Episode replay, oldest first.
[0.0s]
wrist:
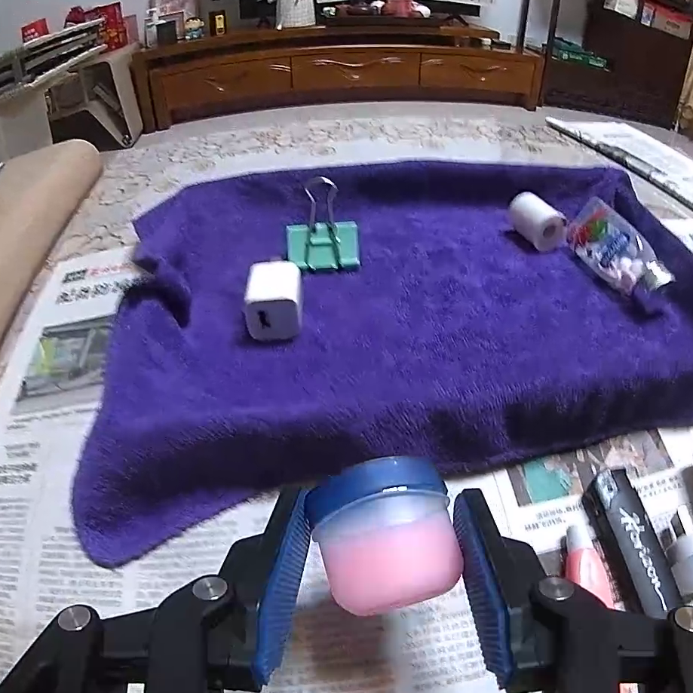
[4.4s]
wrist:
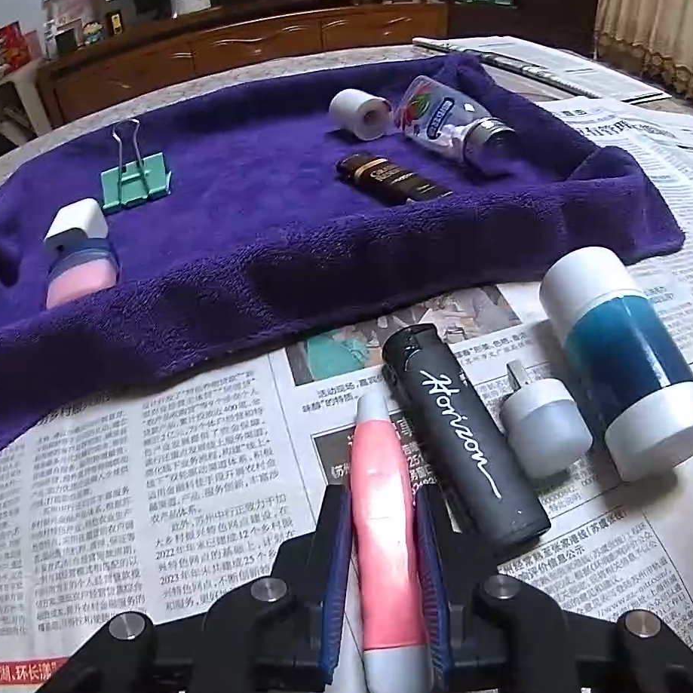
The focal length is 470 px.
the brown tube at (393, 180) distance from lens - 210 millimeters
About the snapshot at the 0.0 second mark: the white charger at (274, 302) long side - 41 millimeters
